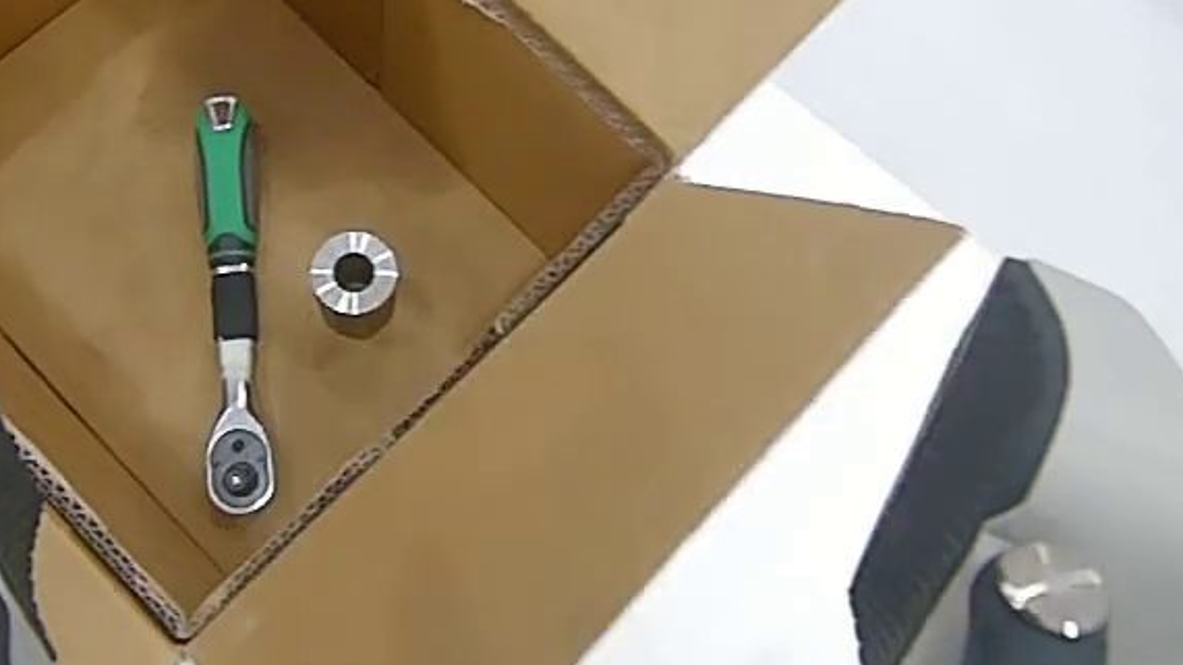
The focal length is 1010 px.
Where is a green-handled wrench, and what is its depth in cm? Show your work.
Location: (226, 160)
Opposite edges: (228, 95), (241, 514)
Apparent span = sqrt((241 - 228)**2 + (514 - 95)**2) = 419 px
Physical span ~ 19.8 cm
Depth = focal length * physical span / apparent span = 1010 * 19.8 / 419 = 47.7 cm
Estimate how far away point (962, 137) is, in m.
1.303
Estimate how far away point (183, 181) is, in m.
0.498
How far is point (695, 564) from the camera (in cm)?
48.0
